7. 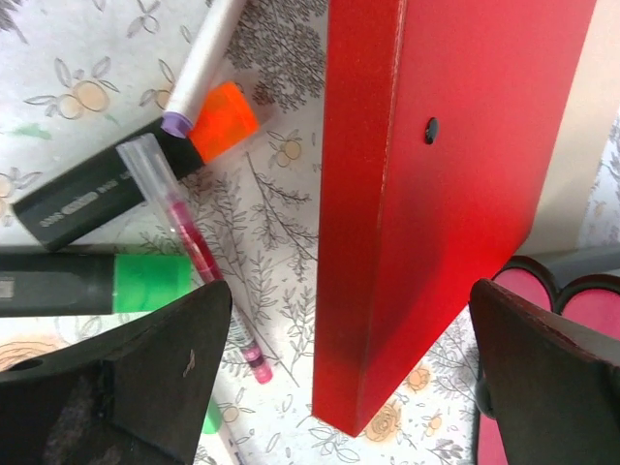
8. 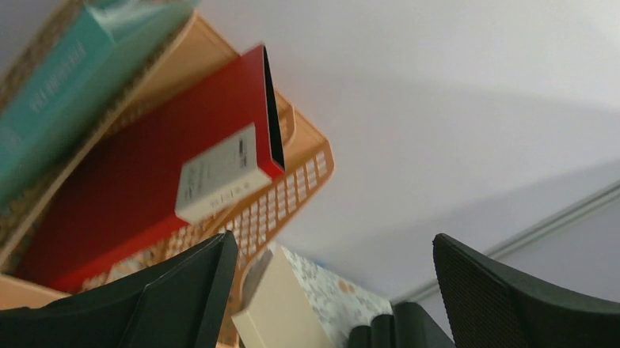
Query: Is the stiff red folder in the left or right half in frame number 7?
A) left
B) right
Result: B
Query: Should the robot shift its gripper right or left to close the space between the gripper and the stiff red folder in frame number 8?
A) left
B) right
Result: A
